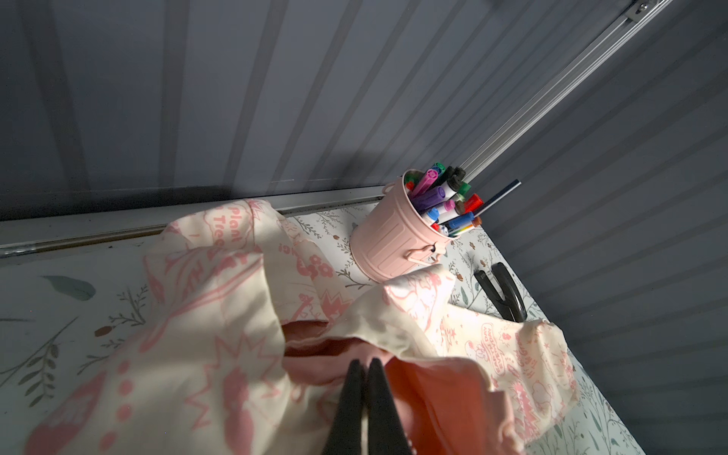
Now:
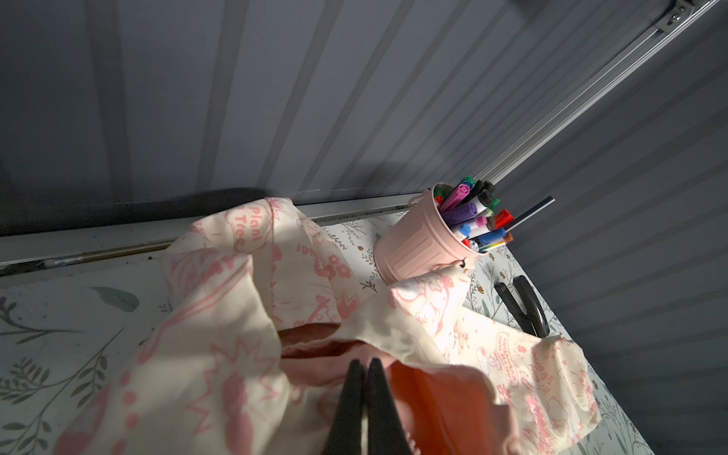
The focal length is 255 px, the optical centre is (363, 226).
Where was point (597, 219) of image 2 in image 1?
[574, 206]
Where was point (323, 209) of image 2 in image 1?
[299, 199]
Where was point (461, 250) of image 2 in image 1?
[431, 235]
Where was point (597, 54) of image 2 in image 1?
[570, 43]
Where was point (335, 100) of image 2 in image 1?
[299, 85]
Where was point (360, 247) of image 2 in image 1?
[335, 236]
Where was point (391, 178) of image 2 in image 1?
[368, 168]
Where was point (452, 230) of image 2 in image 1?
[421, 215]
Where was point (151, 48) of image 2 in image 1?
[88, 25]
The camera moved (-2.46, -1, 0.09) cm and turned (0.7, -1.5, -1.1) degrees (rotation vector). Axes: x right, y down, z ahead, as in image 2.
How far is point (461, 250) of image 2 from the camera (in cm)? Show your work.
Same point in image 1: (431, 235)
Lens distortion: small
With the camera's turn undone = (431, 235) rotated by (-0.7, 1.5, 1.1) degrees = (438, 240)
Parallax in x = 438 - 461 = -23 px
Pixels from centre = 438 - 363 = 75 px
Depth = (focal length × move right - pixels from centre × move ahead) / parallax = (255 × (-2.46) - 75 × 0.09) / (-23) = (-627.3 - 6.75) / (-23) = -634.05 / (-23) = 27.6 cm
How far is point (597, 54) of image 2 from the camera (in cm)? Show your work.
Same point in image 1: (570, 43)
Lens distortion: small, but non-square pixels can throw off triangulation
Depth by eye ≈ 43.0 cm
